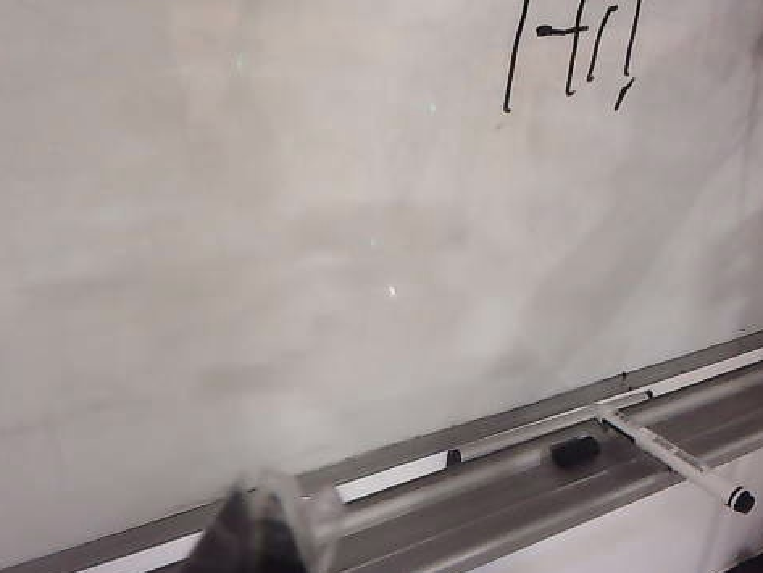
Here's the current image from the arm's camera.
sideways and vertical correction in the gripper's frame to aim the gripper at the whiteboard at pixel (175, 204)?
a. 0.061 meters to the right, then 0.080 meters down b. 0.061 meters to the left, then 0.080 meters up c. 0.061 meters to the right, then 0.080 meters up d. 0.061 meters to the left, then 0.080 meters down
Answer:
d. 0.061 meters to the left, then 0.080 meters down
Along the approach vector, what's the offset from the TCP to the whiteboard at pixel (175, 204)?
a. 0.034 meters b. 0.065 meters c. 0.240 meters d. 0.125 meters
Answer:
c. 0.240 meters
